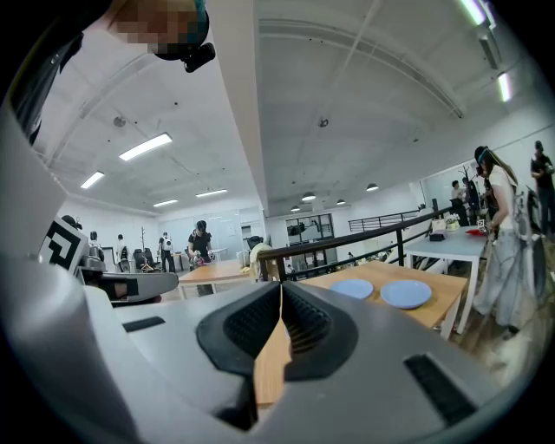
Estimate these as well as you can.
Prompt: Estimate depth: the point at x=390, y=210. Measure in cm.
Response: Maybe 496.6 centimetres.

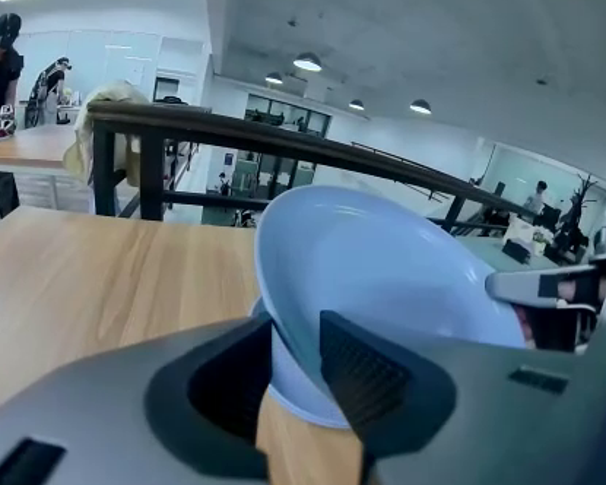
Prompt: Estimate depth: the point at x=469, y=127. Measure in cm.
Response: Maybe 423.8 centimetres.

